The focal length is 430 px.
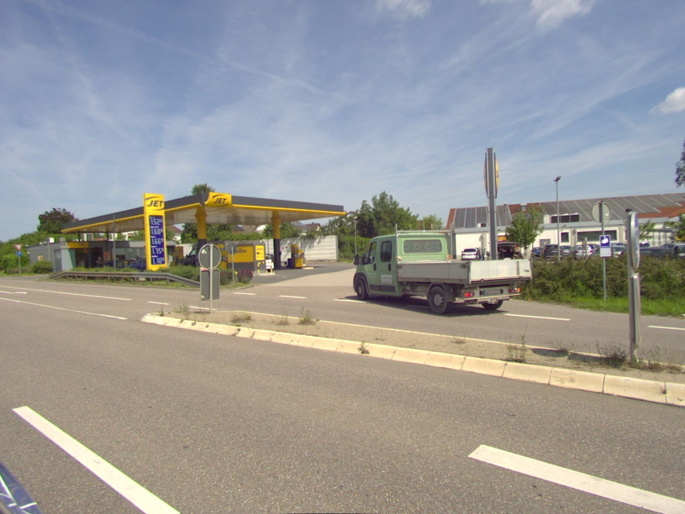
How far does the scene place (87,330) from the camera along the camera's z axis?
944cm

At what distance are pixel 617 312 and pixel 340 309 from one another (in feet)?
23.6

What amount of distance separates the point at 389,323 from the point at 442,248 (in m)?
4.00

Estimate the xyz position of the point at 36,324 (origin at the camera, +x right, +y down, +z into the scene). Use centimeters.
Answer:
(-755, 162, 1036)

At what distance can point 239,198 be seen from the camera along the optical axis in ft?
108

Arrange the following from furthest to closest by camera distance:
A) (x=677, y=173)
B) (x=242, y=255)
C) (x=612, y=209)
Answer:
(x=242, y=255) > (x=677, y=173) > (x=612, y=209)

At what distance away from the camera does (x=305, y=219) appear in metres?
43.7

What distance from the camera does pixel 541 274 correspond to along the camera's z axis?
34.4 ft

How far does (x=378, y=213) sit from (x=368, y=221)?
2066 millimetres

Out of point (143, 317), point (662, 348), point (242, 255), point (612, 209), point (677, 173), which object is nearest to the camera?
point (662, 348)

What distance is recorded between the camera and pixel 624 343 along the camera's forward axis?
6888 mm

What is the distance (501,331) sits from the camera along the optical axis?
327 inches

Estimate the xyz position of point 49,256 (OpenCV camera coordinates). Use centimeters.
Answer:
(-3413, -10, 4900)

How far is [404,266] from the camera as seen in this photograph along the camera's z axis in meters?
12.3

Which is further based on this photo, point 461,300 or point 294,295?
point 294,295

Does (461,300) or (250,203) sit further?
(250,203)

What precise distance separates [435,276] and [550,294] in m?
5.14

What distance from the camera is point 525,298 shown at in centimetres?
1066

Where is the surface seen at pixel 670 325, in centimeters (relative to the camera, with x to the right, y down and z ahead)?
(656, 133, 872)

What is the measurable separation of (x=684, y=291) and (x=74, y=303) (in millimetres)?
20420

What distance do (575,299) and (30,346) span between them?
537 inches

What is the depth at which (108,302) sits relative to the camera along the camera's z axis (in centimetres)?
1673

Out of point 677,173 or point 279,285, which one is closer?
point 677,173
